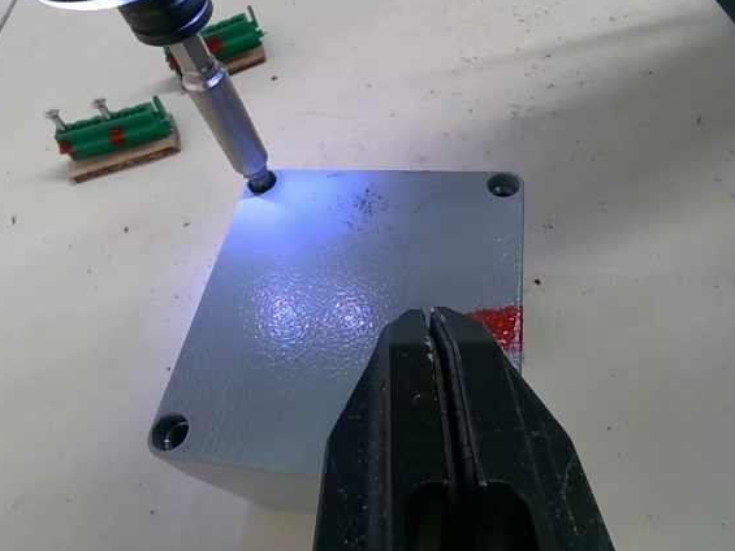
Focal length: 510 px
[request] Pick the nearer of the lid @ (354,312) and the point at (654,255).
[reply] The lid @ (354,312).
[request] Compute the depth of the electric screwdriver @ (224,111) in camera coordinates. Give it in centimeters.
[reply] About 11.8 centimeters.
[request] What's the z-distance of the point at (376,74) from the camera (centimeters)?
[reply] About 24.2 centimeters.
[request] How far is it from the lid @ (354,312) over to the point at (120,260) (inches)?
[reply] About 5.0 inches.
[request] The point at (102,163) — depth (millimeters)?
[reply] About 225 millimeters.
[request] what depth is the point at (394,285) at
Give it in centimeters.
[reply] About 11.3 centimeters.
